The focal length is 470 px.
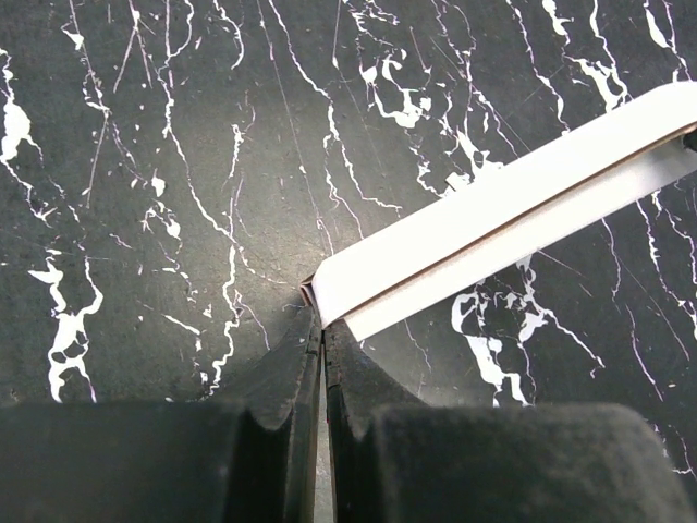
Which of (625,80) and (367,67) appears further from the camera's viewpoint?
(625,80)

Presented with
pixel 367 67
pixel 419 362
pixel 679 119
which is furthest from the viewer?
pixel 367 67

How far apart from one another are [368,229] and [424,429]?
207 mm

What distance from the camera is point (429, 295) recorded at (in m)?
0.15

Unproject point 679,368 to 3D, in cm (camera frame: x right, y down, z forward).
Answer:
(18.3, 5.9, 26.5)

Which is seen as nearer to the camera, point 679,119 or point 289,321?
point 679,119

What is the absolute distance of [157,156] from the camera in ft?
0.72

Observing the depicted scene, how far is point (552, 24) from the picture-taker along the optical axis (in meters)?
0.28

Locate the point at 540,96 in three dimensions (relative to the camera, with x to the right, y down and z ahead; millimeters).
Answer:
(110, -95, 275)

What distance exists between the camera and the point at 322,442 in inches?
8.44

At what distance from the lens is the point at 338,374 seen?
0.307ft

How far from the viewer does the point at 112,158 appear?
0.705 ft

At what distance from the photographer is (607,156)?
138 millimetres

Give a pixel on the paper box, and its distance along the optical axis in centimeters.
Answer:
[518, 207], 15.0 centimeters

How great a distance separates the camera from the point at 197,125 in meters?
0.23

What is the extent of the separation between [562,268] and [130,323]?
221 mm

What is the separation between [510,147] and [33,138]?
240 millimetres

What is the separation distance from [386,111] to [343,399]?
20.0 centimetres
